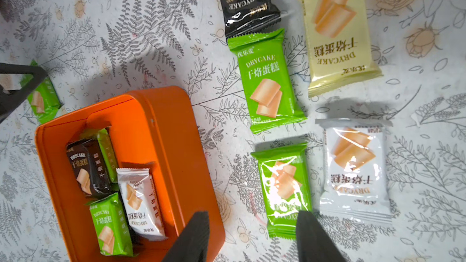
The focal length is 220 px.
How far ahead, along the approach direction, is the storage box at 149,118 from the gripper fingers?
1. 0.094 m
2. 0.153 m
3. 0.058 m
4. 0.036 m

1

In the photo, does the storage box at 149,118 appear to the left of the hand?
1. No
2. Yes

2

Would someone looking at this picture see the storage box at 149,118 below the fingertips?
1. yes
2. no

2

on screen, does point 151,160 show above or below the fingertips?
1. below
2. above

2

